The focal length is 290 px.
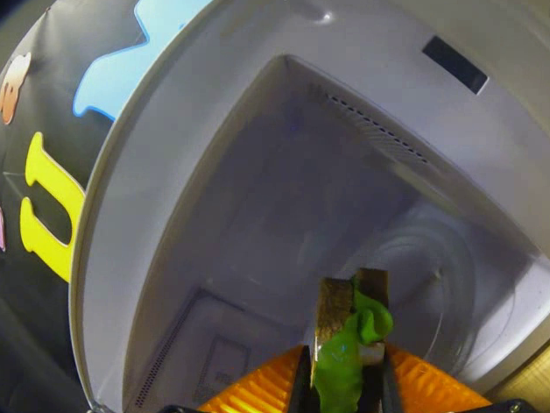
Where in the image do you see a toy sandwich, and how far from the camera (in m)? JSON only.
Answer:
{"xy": [349, 345], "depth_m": 0.098}

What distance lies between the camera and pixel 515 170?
0.062 meters

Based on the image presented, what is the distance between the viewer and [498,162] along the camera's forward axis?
0.062 metres

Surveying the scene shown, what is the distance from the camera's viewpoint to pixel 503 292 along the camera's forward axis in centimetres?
10.7

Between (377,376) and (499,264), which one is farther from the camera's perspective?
(499,264)

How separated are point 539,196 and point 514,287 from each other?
0.075m

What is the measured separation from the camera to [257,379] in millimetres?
95

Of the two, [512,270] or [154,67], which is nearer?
[154,67]

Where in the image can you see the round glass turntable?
[446, 275]

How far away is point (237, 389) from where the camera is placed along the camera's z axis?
0.285ft

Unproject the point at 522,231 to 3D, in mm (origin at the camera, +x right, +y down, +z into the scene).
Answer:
(81, 8, 69)

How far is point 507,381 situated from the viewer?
9.2 centimetres

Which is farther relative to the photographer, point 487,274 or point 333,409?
point 487,274

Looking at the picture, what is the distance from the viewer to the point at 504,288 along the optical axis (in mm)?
107

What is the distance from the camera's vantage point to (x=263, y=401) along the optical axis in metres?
0.079

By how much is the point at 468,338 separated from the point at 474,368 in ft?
0.068

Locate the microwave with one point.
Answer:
(384, 64)

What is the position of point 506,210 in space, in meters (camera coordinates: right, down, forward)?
(0.070, 0.000, 0.067)
